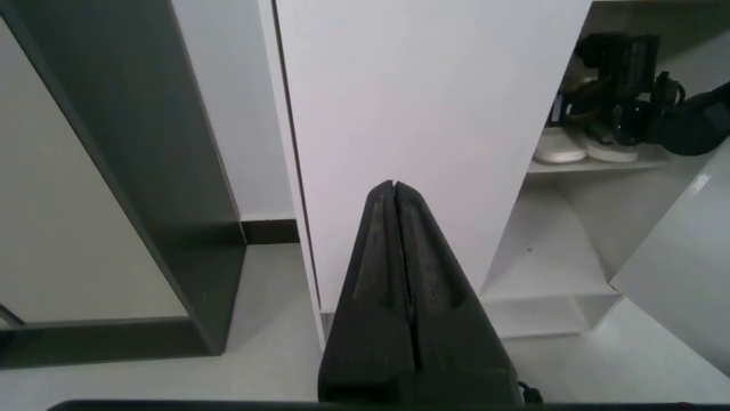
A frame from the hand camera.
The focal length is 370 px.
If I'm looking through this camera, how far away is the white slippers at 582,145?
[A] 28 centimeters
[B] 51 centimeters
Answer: B
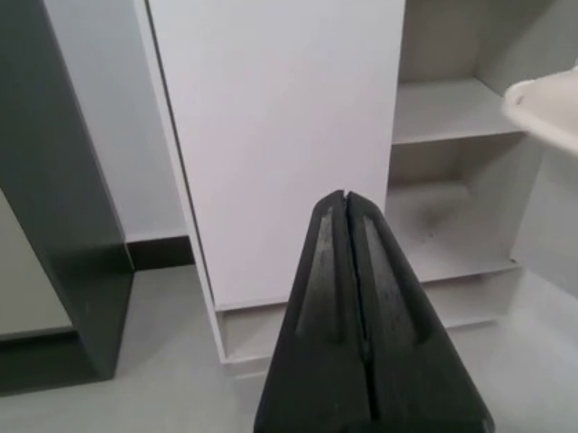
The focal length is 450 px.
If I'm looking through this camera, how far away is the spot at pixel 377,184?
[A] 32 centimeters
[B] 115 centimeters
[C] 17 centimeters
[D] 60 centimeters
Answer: D
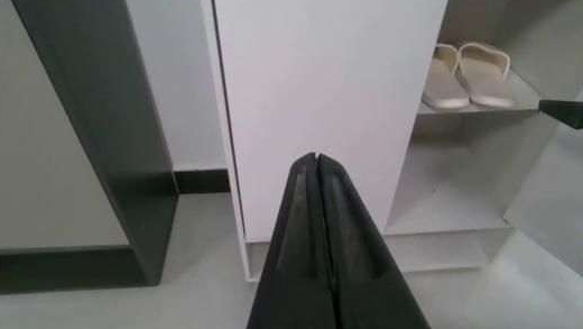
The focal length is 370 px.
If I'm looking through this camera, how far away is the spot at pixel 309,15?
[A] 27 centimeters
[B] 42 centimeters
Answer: B
